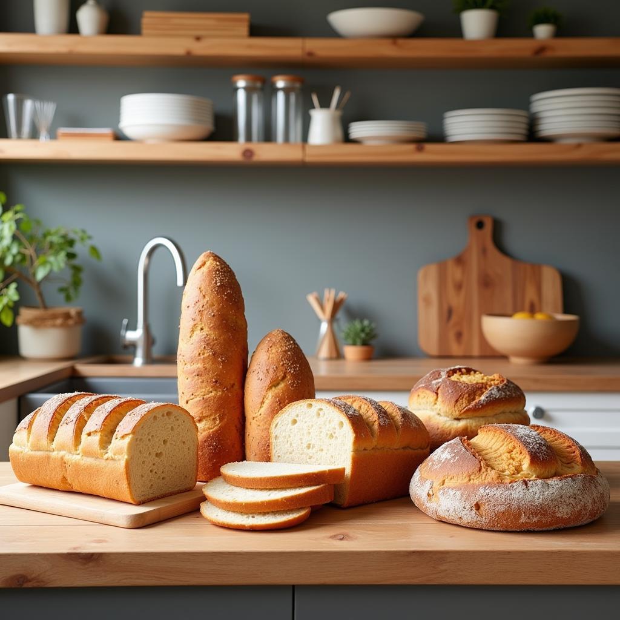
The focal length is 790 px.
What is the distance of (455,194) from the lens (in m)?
3.01

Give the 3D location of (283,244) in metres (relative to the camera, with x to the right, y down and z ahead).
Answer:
(-0.10, -0.25, 3.02)

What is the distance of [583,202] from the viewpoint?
118 inches

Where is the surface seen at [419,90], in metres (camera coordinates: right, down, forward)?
(0.41, -0.82, 2.97)

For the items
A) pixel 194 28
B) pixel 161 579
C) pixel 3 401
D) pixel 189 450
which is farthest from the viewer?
pixel 194 28

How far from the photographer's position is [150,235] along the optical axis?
301cm

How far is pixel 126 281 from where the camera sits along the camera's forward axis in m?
3.03

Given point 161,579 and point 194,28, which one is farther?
point 194,28

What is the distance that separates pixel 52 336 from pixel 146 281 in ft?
1.21

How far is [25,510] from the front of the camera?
3.37 ft

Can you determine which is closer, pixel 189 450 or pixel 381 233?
pixel 189 450

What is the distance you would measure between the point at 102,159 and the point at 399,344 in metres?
1.27

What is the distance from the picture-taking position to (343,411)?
105 cm

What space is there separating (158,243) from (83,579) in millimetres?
1954

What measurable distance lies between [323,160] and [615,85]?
1.17m

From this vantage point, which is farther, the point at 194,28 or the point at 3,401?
the point at 194,28

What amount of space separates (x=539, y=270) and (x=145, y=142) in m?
1.50

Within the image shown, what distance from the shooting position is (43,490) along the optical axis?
3.55ft

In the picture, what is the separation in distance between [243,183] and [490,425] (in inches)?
83.7

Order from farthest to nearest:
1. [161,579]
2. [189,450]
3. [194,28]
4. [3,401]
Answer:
[194,28] > [3,401] > [189,450] > [161,579]

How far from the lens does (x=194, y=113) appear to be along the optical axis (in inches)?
106

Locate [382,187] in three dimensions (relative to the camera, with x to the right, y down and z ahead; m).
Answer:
(0.28, -0.46, 3.00)

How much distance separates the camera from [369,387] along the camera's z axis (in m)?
2.41
